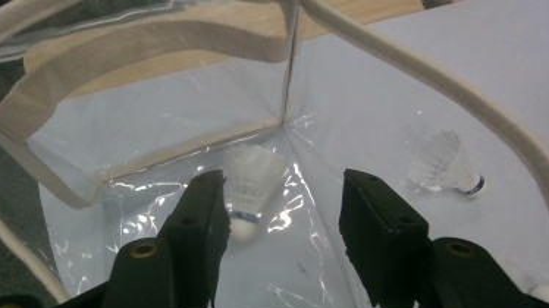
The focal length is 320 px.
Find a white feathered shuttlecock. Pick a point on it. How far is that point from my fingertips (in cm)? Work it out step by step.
Where the fingertips would meet: at (280, 197), depth: about 11.4 cm
White feathered shuttlecock: at (441, 167), depth: about 30.9 cm
Ahead = object depth - fingertip depth = 30.9 - 11.4 = 19.5 cm
Right of the fingertips: about 17.4 cm
Down from the fingertips: about -1.6 cm
Straight-line distance = sqrt(ahead^2 + right^2 + down^2) = sqrt(19.5^2 + 17.4^2 + (-1.6)^2) = 26.2 cm
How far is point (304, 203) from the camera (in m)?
0.33
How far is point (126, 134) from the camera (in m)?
0.34
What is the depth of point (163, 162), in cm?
32.8
